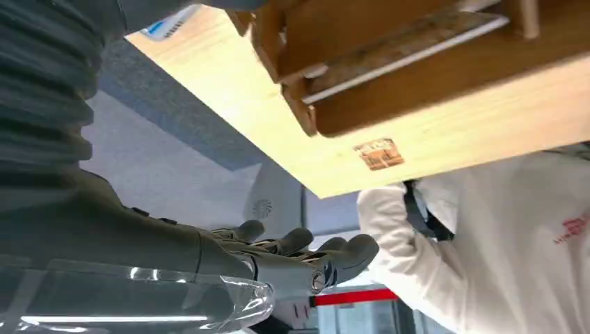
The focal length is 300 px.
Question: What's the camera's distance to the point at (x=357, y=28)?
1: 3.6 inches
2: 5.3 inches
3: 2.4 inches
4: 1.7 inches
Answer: 2

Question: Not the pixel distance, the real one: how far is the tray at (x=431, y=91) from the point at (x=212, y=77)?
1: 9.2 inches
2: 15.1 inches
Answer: 1

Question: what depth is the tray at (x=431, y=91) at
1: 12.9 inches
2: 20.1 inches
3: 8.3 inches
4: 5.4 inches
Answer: 4

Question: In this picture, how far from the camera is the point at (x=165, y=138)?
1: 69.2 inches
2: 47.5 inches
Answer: 1

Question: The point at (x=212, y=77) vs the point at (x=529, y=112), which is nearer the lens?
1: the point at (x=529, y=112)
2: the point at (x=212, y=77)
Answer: 2

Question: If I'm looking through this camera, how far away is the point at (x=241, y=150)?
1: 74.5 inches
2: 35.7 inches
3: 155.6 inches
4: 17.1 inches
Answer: 1

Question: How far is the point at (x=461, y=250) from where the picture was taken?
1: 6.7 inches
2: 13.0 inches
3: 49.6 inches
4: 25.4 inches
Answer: 4

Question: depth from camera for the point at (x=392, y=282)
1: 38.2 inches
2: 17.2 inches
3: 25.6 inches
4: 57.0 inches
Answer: 3

